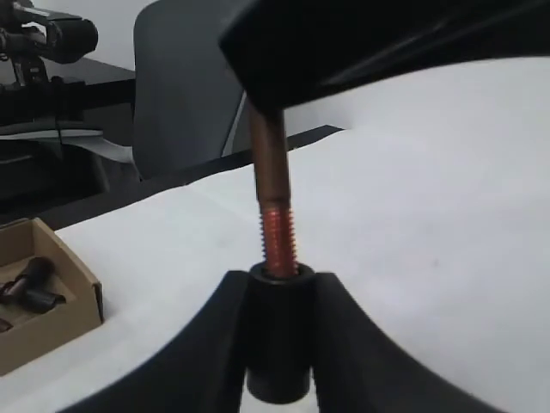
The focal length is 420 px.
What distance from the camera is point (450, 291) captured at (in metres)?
0.383

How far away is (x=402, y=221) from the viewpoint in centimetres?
49.7

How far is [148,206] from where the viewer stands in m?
0.539

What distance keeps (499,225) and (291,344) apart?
1.503 feet

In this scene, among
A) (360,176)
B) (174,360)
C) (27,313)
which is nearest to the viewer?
(174,360)

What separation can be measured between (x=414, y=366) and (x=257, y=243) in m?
0.388

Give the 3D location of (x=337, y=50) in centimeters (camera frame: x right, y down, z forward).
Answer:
(1.3, -2.9, 9.0)

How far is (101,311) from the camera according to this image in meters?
0.345

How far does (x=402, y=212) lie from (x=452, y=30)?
453mm

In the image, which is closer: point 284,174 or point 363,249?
point 284,174

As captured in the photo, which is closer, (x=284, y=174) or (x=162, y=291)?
(x=284, y=174)

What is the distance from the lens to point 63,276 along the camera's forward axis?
391 millimetres

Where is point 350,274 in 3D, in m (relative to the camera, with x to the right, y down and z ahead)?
(0.071, 0.082, 0.408)

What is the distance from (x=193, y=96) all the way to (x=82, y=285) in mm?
697

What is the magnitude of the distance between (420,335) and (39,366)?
28.6 centimetres

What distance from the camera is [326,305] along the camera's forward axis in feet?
0.315

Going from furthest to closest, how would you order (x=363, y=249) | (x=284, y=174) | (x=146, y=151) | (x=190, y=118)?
1. (x=146, y=151)
2. (x=190, y=118)
3. (x=363, y=249)
4. (x=284, y=174)

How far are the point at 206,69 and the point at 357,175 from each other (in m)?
0.490

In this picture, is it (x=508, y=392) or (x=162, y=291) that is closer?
(x=508, y=392)

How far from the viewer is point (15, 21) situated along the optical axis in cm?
109.6

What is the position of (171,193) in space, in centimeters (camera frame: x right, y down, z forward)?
(-14.1, 0.7, 57.5)

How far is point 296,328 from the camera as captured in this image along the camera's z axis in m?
0.100

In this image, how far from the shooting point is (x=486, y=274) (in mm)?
404
